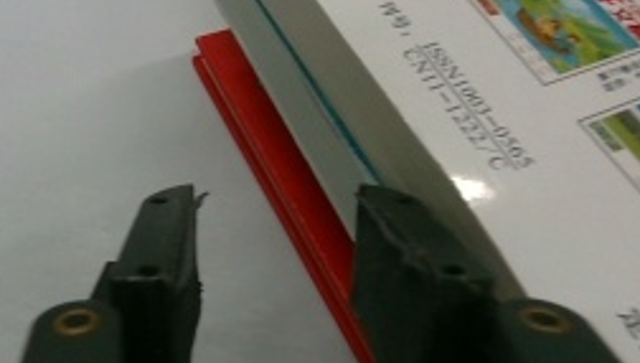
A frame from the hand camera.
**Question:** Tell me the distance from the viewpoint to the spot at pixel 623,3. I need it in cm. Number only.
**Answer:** 13

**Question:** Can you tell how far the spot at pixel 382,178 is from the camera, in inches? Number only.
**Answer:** 5

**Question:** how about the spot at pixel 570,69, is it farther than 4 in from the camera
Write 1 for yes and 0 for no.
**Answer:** 1

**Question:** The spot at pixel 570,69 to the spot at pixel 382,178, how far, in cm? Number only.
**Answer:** 4

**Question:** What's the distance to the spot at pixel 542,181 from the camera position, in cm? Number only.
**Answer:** 11

